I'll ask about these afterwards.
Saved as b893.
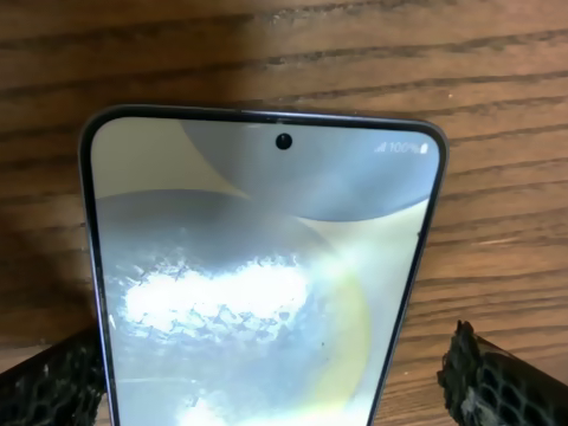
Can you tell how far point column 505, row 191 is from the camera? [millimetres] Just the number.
102
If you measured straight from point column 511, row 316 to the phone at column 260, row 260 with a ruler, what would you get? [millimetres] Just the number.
90
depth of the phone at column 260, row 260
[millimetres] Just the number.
89
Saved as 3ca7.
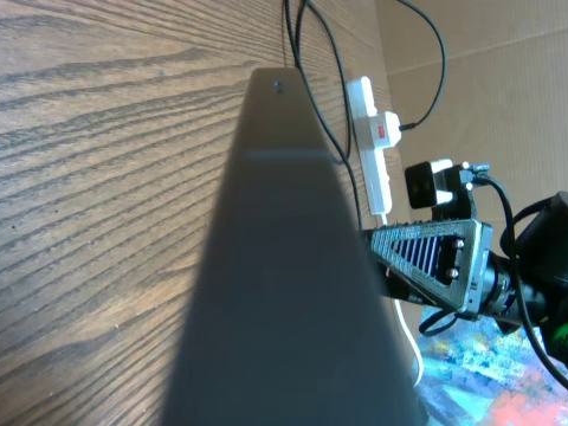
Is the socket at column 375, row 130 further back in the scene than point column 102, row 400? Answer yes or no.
yes
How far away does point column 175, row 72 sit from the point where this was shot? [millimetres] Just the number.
221
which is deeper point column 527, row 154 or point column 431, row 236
point column 527, row 154
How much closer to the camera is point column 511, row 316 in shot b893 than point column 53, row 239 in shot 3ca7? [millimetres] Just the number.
20
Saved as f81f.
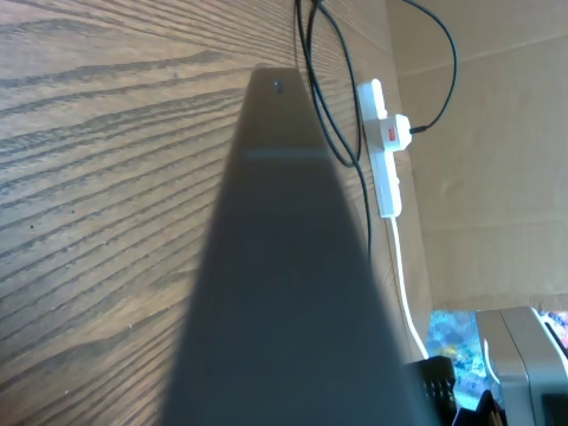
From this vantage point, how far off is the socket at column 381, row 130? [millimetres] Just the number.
550
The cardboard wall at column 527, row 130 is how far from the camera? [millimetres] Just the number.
820
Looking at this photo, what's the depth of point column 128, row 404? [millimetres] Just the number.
162
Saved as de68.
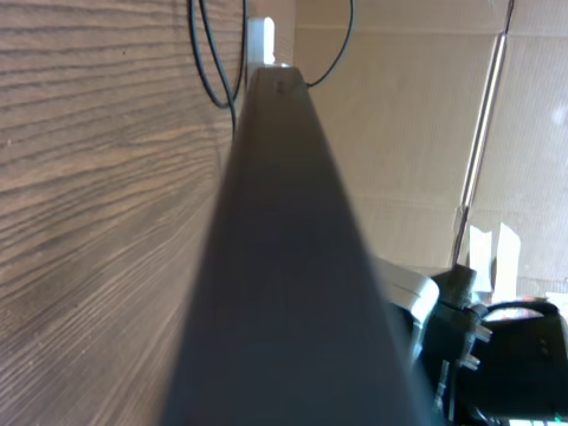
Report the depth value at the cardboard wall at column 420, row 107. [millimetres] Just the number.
867
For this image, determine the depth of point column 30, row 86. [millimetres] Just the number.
172
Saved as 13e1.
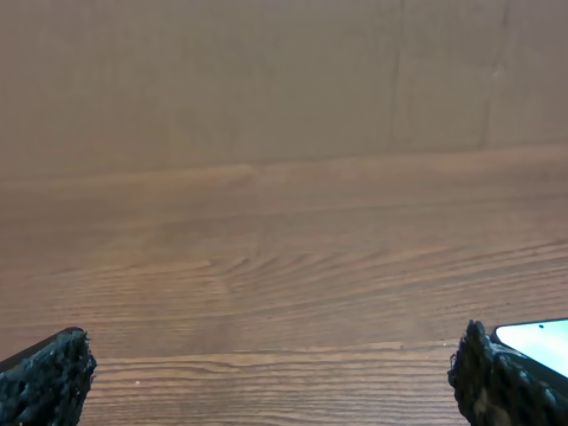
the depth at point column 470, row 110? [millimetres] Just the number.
579
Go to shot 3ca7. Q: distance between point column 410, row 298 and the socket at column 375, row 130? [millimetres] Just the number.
292
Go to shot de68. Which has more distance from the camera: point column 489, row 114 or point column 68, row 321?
point column 489, row 114
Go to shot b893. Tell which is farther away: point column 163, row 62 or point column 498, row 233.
point column 498, row 233
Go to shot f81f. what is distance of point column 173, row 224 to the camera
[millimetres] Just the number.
198
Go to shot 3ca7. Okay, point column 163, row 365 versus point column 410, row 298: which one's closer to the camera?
point column 163, row 365
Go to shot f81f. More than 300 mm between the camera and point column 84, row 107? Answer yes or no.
no
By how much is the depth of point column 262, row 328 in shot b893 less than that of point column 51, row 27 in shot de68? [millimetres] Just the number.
84
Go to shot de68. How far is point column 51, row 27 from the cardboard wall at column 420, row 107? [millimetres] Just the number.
818
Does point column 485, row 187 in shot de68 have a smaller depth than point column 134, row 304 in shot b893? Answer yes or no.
no
